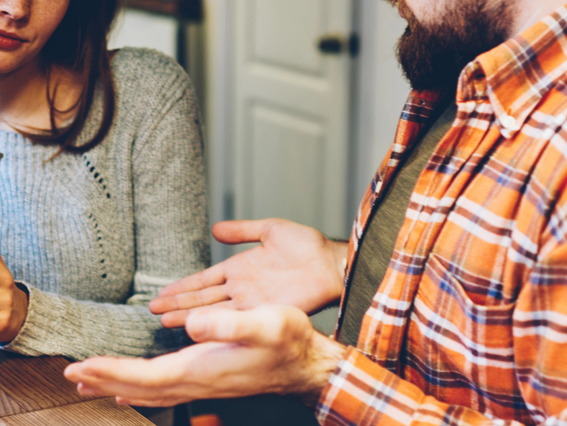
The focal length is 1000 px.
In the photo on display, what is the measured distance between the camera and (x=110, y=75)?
161 cm

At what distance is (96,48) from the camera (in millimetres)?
1620

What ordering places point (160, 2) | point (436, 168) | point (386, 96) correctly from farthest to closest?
1. point (160, 2)
2. point (386, 96)
3. point (436, 168)

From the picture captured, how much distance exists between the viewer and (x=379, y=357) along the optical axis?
1118 mm

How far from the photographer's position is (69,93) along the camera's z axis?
5.21ft

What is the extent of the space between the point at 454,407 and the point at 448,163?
276mm

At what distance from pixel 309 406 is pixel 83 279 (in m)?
0.61

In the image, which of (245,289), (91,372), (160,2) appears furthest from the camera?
(160,2)

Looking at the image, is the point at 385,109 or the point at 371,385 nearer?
the point at 371,385

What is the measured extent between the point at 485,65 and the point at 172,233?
64cm

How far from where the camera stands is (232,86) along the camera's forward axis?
4038 mm

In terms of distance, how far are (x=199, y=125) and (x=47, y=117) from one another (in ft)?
0.84

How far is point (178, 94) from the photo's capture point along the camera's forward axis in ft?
5.36

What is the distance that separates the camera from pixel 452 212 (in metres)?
1.08

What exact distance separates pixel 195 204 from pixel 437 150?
0.56 meters

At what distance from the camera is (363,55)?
3436 mm

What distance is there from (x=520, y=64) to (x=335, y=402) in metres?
0.40

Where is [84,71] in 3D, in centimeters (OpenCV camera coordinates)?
(-32, -23, 160)

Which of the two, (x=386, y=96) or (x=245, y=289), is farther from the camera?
(x=386, y=96)

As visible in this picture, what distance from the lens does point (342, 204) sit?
3.59 m

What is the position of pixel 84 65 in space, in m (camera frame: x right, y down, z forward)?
(-0.33, -0.24, 1.61)

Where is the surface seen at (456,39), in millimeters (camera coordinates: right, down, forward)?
(195, -198, 1160)

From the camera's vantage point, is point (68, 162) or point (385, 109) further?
point (385, 109)
